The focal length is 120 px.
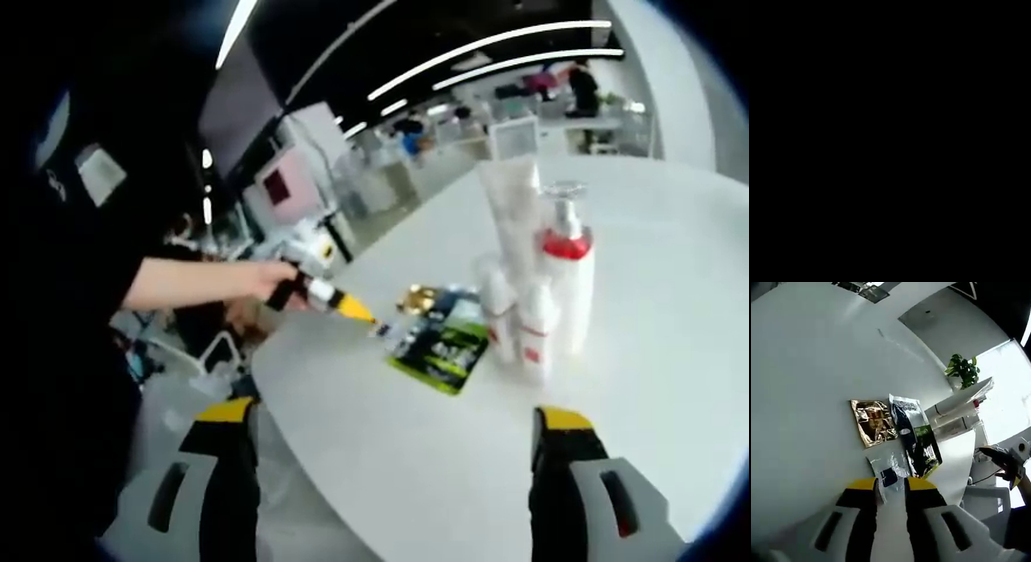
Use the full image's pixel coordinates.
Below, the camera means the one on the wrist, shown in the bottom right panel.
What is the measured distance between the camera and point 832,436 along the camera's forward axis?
11.6 cm

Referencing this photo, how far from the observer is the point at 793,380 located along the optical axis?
9.9 centimetres

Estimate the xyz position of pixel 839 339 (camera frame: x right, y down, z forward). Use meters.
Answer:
(-0.097, -0.154, 0.177)

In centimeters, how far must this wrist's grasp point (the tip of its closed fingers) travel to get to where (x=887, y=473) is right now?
2.7

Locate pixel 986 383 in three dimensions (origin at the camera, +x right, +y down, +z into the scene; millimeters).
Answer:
(192, -77, 183)

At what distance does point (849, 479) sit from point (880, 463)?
4.5cm

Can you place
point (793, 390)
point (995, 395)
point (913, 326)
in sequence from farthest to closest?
point (913, 326), point (995, 395), point (793, 390)

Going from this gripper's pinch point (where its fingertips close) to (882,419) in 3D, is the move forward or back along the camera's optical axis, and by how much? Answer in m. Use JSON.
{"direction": "forward", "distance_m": 0.051}

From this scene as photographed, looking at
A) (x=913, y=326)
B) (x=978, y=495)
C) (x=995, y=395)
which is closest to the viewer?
(x=978, y=495)

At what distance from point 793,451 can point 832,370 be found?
0.379 feet

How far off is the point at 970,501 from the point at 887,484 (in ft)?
1.250

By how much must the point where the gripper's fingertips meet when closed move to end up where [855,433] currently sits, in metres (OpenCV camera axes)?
(-0.040, -0.037, 0.013)

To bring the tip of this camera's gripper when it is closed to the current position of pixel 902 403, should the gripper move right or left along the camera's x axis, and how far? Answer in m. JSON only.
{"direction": "right", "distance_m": 0.023}

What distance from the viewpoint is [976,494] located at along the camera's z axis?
1.010 ft

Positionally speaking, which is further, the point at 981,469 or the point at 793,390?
the point at 981,469

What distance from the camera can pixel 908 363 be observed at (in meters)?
0.366

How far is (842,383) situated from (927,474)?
204mm

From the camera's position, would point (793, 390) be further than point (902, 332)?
No

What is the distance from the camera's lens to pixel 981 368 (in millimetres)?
1828

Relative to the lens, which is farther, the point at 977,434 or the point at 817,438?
the point at 977,434

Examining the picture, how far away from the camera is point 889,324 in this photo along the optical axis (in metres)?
0.467

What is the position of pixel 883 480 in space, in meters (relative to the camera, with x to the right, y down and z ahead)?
(-0.009, 0.071, 0.138)

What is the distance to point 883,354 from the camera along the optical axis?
0.269 meters

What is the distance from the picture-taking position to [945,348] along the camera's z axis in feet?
7.133

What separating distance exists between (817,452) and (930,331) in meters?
3.281

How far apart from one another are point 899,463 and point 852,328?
1.013ft

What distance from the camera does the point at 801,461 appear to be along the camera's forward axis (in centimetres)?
8.4
